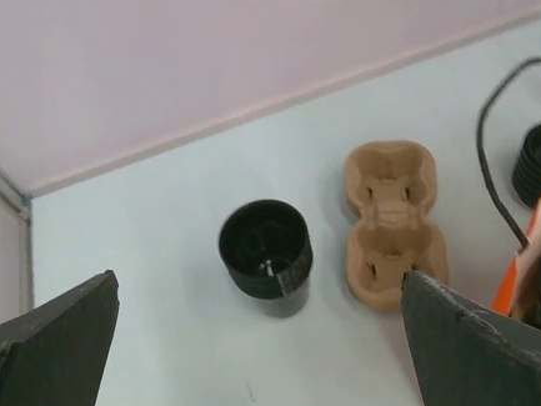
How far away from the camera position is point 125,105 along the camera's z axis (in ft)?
2.307

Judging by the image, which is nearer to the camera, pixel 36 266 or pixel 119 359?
pixel 119 359

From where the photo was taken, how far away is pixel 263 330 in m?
0.564

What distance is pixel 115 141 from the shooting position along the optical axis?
0.748 meters

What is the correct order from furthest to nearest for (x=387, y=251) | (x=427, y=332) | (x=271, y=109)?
(x=271, y=109) → (x=387, y=251) → (x=427, y=332)

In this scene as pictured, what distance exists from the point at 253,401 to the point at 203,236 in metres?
0.227

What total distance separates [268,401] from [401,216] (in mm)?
250

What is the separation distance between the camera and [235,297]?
59.3cm

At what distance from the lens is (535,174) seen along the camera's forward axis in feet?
1.817

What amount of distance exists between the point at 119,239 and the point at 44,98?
0.214 metres

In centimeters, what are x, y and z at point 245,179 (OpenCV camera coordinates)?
(-3.6, -3.3, 69.6)

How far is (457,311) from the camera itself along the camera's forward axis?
106mm

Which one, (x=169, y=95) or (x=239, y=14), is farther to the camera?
(x=169, y=95)

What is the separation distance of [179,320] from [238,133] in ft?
0.997

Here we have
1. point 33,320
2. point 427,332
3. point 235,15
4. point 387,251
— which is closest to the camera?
point 33,320

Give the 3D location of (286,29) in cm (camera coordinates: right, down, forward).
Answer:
(2.2, -24.1, 68.7)

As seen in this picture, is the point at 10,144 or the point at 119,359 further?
the point at 10,144

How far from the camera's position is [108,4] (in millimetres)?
586

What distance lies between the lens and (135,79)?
67.6cm

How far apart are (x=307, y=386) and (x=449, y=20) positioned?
1.924 ft

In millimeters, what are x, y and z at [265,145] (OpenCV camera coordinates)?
(-8, -84, 726)

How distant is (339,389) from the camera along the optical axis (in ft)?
1.684

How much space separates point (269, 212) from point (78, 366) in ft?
1.298
